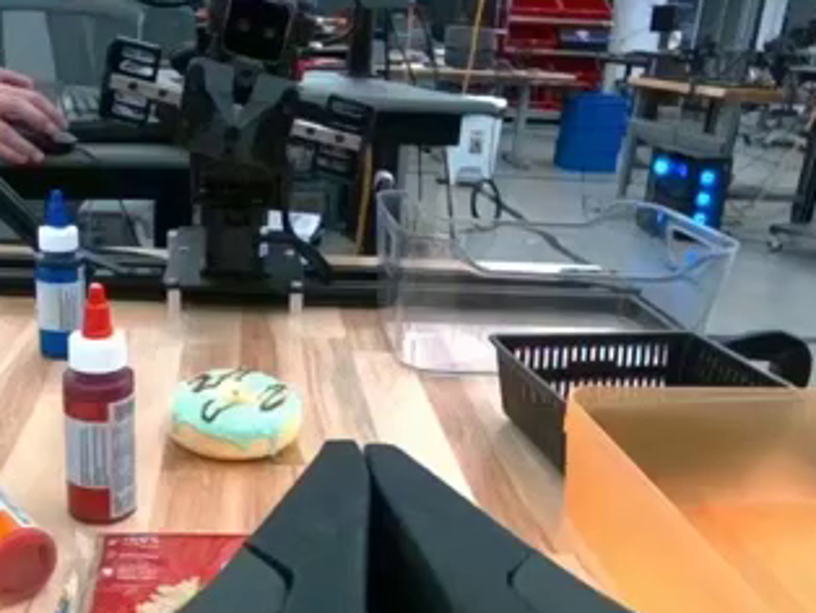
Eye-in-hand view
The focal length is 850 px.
Prompt: The bottle at (94, 377), length end to end in meters? A rough figure will do.
Response: roughly 0.12 metres

Prompt: Measure the width of the bottle at (94, 377) from the image. In meters, please. A rough figure will do.
Response: roughly 0.03 metres

Prompt: Report the depth value at the bottle at (94, 377). In meters, please. A rough figure will do.
Response: roughly 0.40 metres

